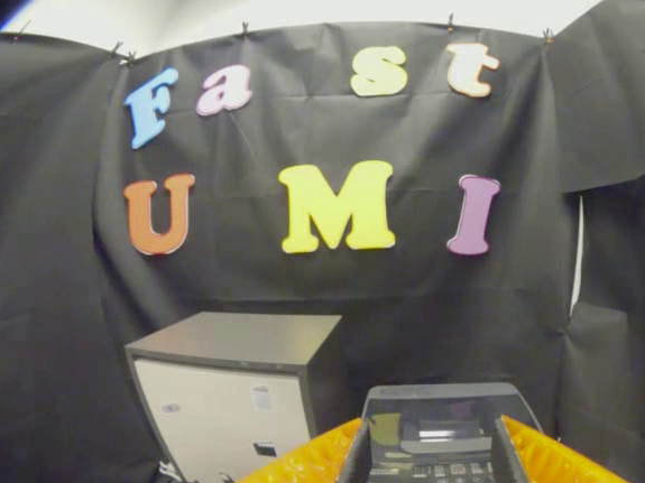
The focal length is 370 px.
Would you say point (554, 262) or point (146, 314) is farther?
point (146, 314)

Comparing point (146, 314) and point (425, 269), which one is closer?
point (425, 269)

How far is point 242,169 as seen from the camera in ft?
1.643

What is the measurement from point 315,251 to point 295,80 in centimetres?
28.5

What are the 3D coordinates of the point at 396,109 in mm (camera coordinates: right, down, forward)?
(87, -209, 468)

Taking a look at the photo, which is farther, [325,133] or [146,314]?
[146,314]

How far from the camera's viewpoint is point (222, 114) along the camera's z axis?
0.510 meters

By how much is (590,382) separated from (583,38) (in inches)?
25.99

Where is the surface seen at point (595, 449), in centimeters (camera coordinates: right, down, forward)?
(41.8, 38.8, 37.8)

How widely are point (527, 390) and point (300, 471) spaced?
1.643 feet

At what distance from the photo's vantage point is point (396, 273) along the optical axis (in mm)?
485

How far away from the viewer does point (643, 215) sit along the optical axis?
39.0cm

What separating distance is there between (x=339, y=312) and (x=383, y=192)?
0.195m

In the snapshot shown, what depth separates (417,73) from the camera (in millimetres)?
463

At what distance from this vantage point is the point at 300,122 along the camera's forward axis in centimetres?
48.8

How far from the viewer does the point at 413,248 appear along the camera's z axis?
47.9 cm

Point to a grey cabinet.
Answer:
(233, 401)

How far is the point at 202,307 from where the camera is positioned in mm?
531
